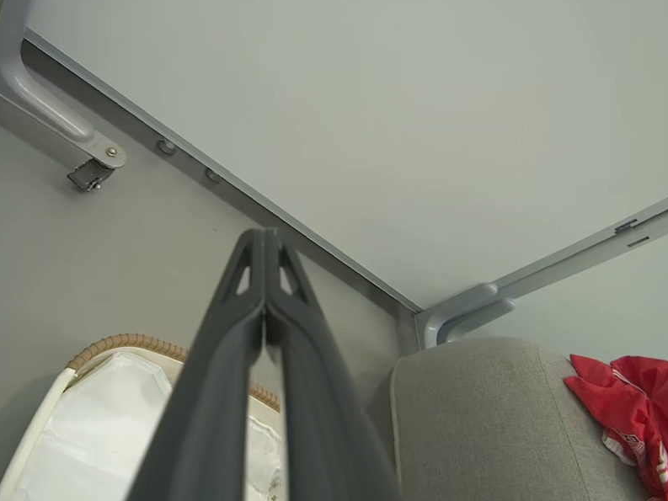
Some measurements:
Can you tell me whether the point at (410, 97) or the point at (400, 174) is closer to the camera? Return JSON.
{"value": "point at (410, 97)"}
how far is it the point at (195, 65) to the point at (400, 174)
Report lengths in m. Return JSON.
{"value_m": 0.379}
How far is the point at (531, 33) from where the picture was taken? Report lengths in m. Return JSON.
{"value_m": 0.553}
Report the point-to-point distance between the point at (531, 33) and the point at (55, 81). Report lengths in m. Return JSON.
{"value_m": 0.723}
